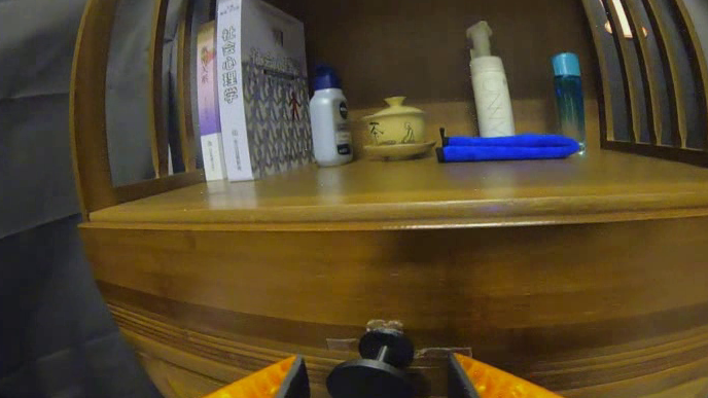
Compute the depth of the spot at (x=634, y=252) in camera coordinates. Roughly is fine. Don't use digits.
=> Eleven centimetres.
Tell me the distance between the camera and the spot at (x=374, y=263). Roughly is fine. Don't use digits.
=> Fifteen centimetres.
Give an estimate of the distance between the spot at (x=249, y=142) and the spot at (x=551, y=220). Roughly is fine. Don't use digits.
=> Twenty-eight centimetres.
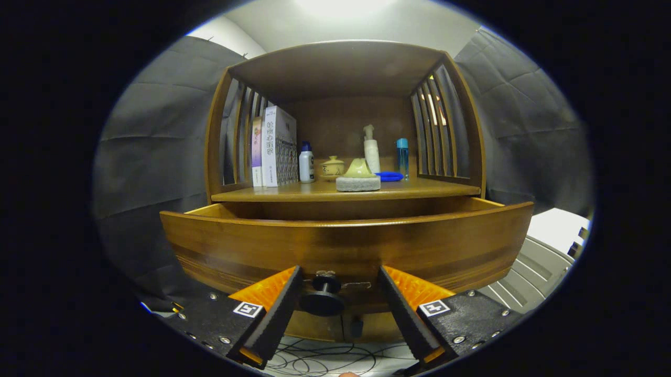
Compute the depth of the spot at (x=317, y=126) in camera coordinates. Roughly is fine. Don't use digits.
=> Fifty-seven centimetres.
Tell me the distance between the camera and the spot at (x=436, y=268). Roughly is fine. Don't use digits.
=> Fourteen centimetres.
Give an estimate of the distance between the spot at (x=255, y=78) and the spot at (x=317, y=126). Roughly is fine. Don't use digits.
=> Thirty-one centimetres.
